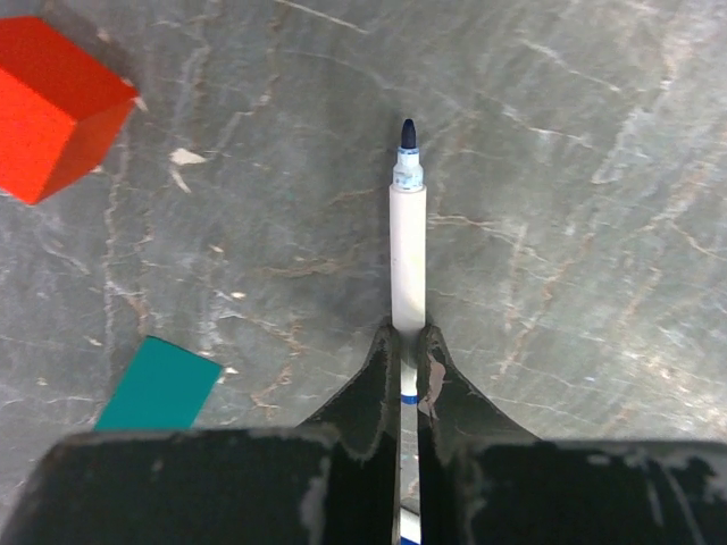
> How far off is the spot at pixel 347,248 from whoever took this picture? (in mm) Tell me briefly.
Somewhere near 137 mm.
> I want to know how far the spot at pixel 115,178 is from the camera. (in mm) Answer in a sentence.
The camera is 134 mm from the spot at pixel 115,178.
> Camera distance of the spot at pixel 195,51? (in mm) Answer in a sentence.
I'd estimate 115 mm.
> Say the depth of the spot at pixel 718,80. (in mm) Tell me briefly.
About 103 mm.
